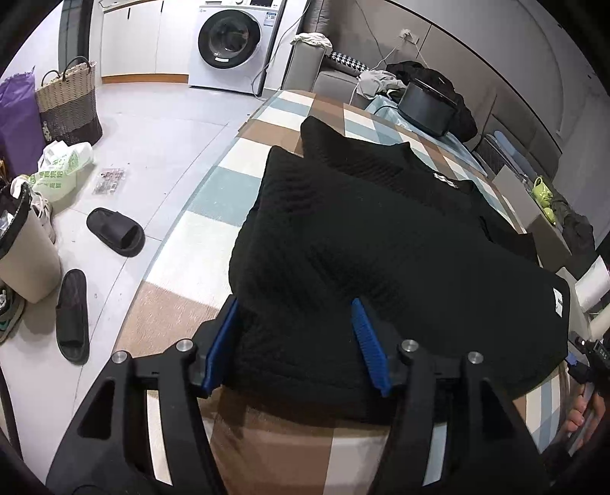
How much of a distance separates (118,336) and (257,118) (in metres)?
0.356

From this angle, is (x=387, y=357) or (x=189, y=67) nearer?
(x=387, y=357)

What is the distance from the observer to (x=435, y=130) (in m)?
1.010

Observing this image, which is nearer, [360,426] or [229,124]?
[360,426]

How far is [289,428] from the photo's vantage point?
0.368ft

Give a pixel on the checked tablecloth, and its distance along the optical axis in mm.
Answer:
(236, 190), 228 mm

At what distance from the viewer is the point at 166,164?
105.6 cm

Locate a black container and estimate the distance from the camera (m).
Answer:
(427,105), 0.924 m

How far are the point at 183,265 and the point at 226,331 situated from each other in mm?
97

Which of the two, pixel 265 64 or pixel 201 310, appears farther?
pixel 265 64

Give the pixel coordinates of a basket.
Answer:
[71,103]

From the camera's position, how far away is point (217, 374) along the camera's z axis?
7.0 centimetres

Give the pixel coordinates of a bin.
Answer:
[23,259]

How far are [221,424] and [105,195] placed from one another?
1172mm

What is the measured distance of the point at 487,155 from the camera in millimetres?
2037

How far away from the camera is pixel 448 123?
0.978 m

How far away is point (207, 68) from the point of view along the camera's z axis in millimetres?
1598

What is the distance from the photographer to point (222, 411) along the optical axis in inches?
4.32

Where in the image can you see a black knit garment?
[381,244]

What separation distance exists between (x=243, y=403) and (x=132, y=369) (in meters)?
0.086

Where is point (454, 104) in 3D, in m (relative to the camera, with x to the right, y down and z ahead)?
(0.837, -0.722, 0.888)

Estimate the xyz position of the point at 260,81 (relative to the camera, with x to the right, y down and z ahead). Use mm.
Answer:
(-324, -1390, 1717)
